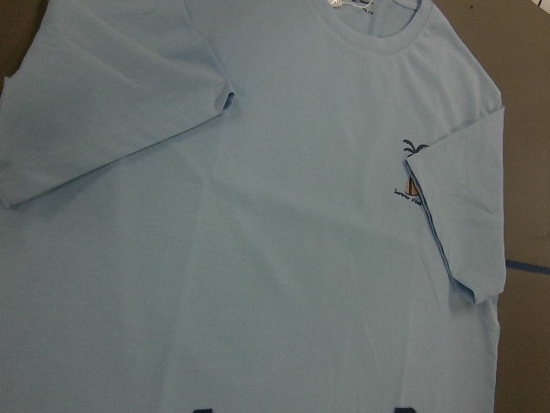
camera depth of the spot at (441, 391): 41.5 cm
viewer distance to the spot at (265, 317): 32.4 cm
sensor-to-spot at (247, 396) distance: 30.9 cm
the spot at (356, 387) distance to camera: 36.1 cm
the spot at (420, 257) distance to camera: 42.0 cm
